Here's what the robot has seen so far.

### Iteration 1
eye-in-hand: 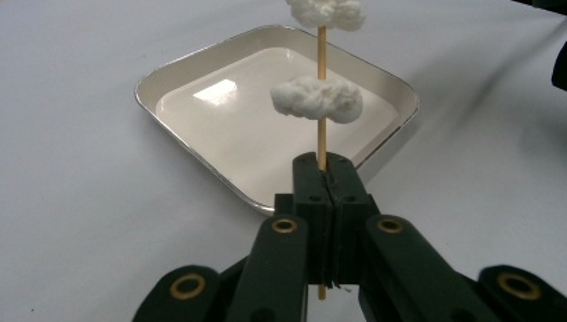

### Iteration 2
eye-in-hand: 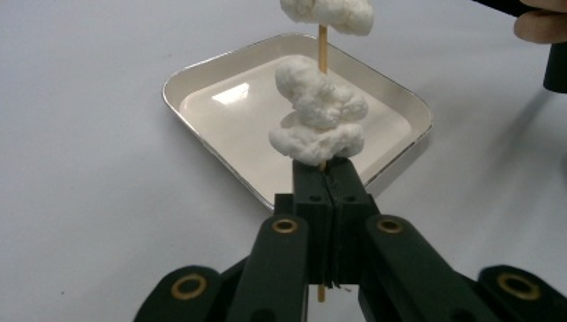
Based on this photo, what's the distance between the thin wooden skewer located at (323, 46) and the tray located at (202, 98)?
5.7 in
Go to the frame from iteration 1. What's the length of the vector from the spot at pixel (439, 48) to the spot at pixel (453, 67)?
1.4 in
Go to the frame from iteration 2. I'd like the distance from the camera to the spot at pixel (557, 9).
6.0 in
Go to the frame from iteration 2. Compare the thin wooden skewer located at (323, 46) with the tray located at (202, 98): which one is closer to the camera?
The thin wooden skewer
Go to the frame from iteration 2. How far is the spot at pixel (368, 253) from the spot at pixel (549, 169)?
8.9 in
